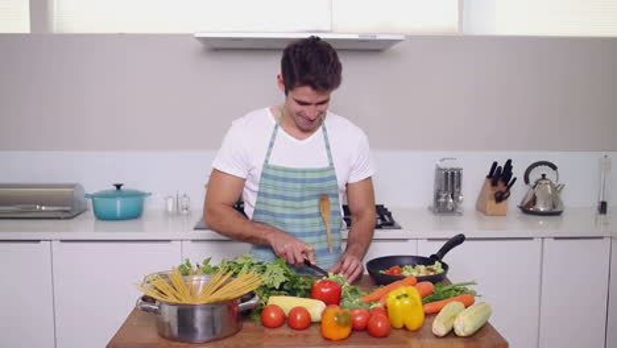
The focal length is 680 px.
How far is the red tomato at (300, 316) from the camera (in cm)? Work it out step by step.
Edge pixels: (287, 318), (311, 318)
Real span ≈ 5.8 cm
Span in the image = 311 - 287 = 24 px
Distance = focal length · real span / span in the image = 680 · 5.8 / 24 = 164.3 cm
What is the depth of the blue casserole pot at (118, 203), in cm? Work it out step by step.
Edge pixels: (86, 196), (151, 193)
Real span ≈ 30.2 cm
Span in the image = √((151 - 86)² + (196 - 193)²) = 65 px
Distance = focal length · real span / span in the image = 680 · 30.2 / 65 = 315.9 cm
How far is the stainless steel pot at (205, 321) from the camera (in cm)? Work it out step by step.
Edge pixels: (137, 306), (259, 303)
Real span ≈ 28.4 cm
Span in the image = √((259 - 137)² + (306 - 303)²) = 122 px
Distance = focal length · real span / span in the image = 680 · 28.4 / 122 = 158.3 cm
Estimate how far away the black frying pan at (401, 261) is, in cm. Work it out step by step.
Edge pixels: (366, 267), (465, 238)
Real span ≈ 33.0 cm
Span in the image = √((465 - 366)² + (267 - 238)²) = 103 px
Distance = focal length · real span / span in the image = 680 · 33.0 / 103 = 217.9 cm
